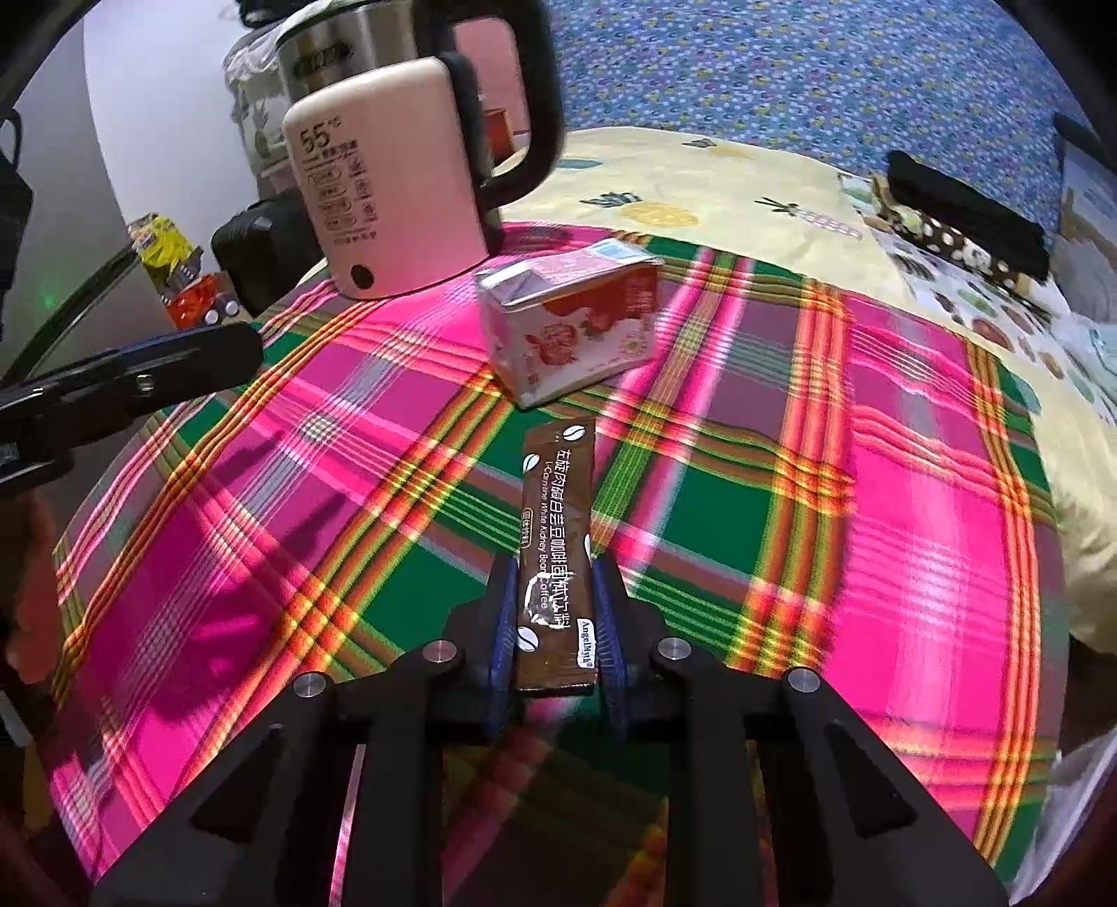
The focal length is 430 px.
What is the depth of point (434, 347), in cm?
23.0
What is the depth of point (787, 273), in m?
0.240
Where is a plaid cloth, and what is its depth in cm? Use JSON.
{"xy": [908, 524], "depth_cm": 13.0}
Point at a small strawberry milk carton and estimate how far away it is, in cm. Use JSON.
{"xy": [573, 315], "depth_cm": 16.6}
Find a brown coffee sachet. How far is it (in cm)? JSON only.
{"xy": [559, 489], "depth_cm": 13.6}
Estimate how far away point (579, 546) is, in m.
0.122
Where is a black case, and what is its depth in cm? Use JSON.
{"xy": [273, 245], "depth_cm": 64.4}
